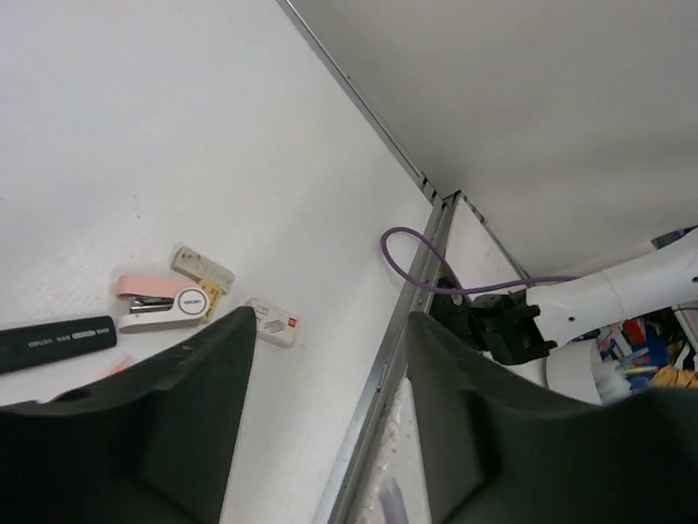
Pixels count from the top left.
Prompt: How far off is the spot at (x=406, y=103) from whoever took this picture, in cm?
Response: The spot at (x=406, y=103) sits about 73.8 centimetres away.

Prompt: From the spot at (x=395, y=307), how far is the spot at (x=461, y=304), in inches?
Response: Straight line: 5.8 inches.

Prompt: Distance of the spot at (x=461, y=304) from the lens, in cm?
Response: It's roughly 65.5 centimetres from the lens.

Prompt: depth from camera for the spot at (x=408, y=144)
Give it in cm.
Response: Roughly 79.1 centimetres.

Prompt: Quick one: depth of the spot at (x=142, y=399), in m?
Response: Roughly 0.072 metres.

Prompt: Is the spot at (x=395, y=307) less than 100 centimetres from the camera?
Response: yep

